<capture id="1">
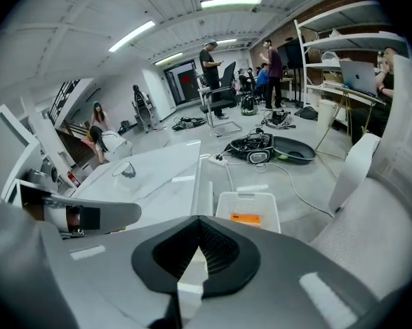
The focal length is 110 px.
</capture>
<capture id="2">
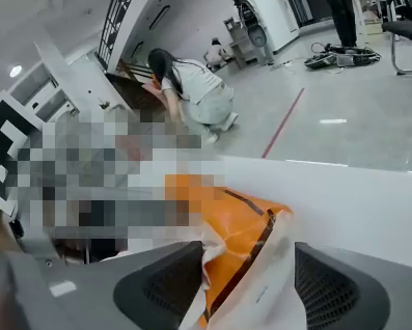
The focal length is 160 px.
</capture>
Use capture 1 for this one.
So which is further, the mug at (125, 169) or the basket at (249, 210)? basket
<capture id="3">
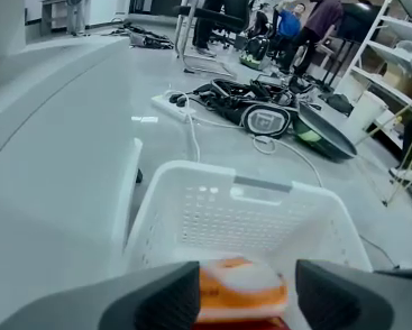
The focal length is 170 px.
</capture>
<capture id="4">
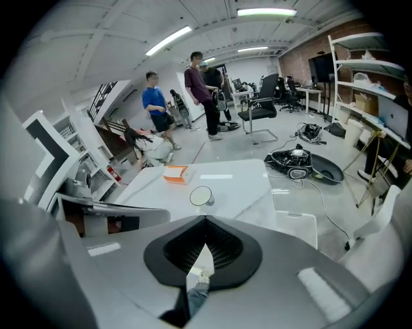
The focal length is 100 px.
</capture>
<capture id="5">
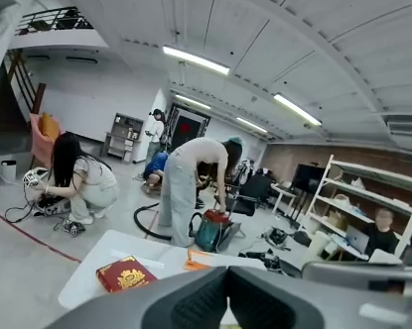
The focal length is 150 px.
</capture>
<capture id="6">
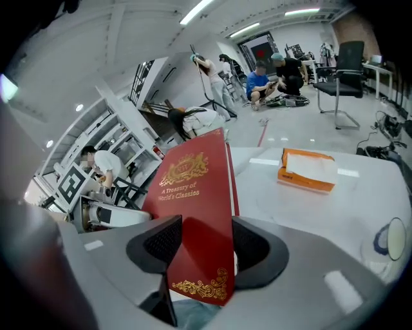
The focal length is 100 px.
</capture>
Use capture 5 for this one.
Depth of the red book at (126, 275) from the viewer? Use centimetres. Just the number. 43.5
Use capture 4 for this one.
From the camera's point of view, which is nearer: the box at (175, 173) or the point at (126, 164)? box at (175, 173)
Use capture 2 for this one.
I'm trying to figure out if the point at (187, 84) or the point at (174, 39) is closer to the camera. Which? point at (187, 84)
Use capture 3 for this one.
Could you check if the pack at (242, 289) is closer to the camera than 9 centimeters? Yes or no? no
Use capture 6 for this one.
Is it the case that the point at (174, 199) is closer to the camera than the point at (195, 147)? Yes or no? yes
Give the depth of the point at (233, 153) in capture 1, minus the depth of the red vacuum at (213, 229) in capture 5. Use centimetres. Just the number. -45.7
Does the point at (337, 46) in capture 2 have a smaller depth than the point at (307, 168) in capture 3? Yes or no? no
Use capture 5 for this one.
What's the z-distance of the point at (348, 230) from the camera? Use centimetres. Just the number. 108.1
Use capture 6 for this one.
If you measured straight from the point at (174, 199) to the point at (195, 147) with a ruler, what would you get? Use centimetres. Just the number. 9.8
